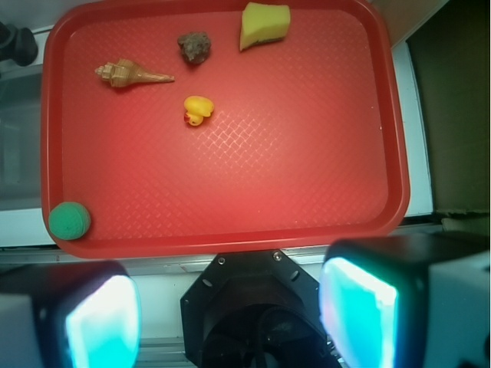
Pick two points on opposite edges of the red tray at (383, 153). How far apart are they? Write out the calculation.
Actual size: about 40.9 cm
Opposite edges: (41, 133), (400, 114)
Size in pixels = sqrt((400 - 41)^2 + (133 - 114)^2) = 360 px
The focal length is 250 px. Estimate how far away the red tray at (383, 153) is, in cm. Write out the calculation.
Depth = focal length * actual size / size in pixels = 250 * 40.9 / 360 = 28.4 cm
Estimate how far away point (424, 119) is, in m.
0.298
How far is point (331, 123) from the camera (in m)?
0.292
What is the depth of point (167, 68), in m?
0.290
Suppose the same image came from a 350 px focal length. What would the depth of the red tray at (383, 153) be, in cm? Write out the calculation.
Depth = focal length * actual size / size in pixels = 350 * 40.9 / 360 = 39.8 cm
